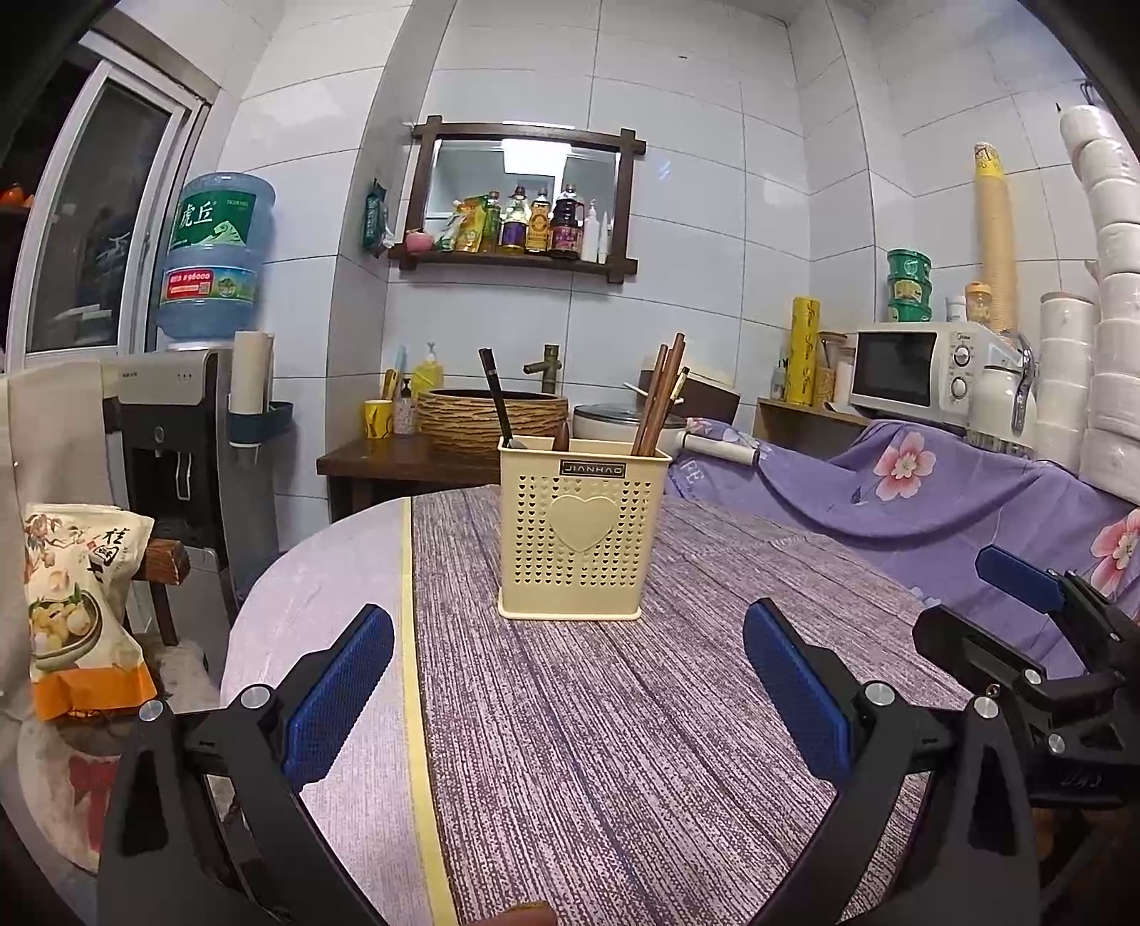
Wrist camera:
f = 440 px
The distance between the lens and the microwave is 804 millimeters.
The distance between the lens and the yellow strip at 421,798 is 181 millimeters.
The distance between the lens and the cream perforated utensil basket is 357 millimeters.
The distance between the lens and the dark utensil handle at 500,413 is 381 millimeters.
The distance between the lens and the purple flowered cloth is 684 millimeters.
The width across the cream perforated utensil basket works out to 130 millimeters.
